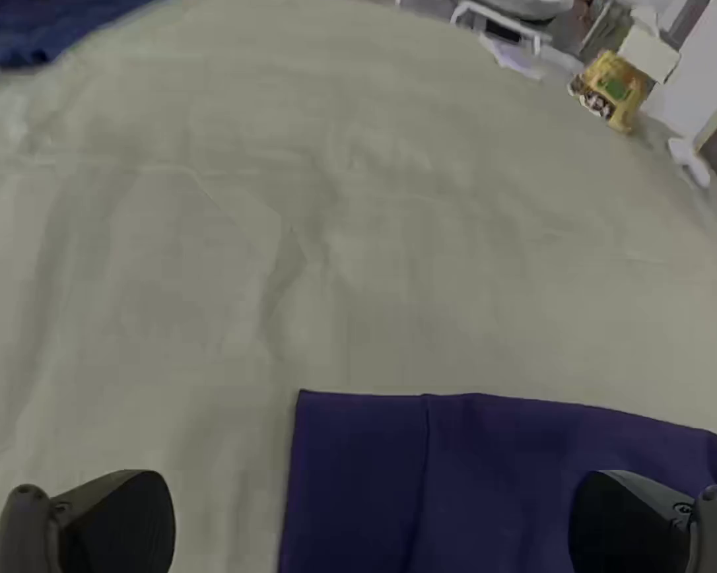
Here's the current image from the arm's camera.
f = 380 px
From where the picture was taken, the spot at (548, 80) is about 495 mm away.
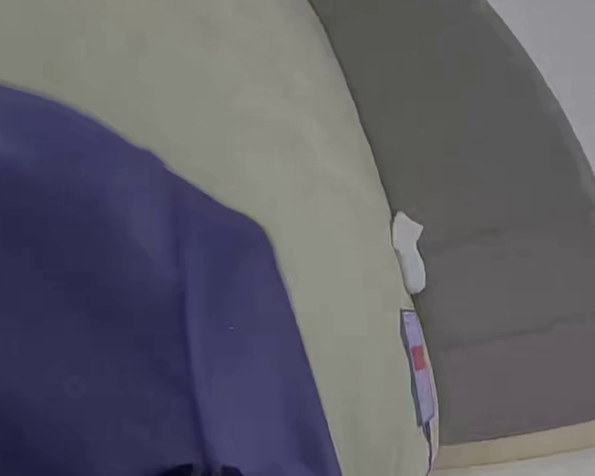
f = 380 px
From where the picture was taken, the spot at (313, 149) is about 404 mm away.
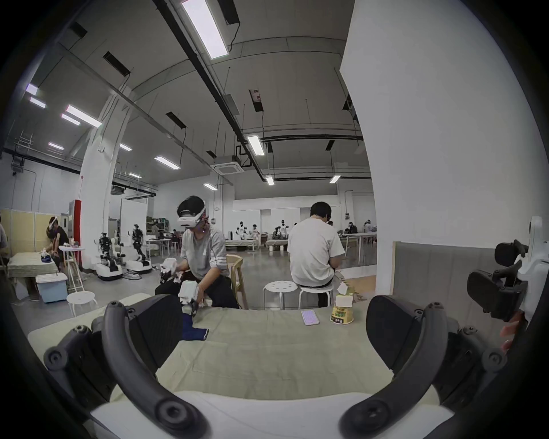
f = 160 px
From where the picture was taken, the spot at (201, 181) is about 9069 mm away.
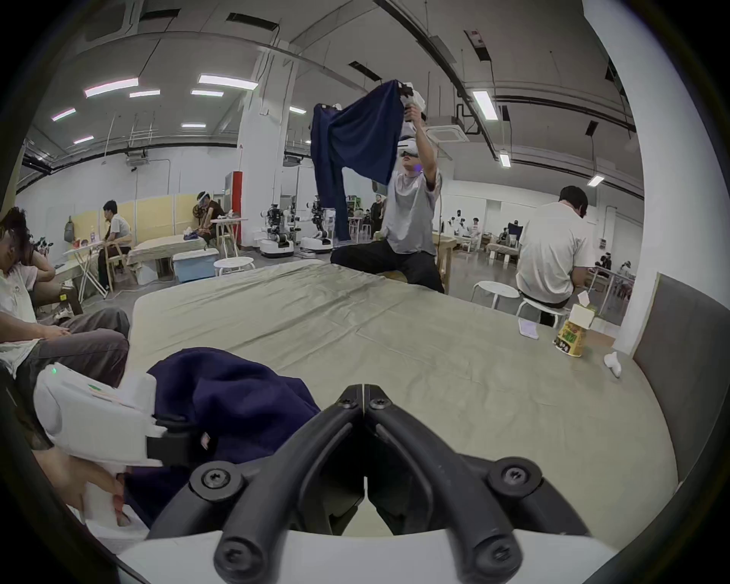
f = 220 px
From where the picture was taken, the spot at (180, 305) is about 623 mm away.
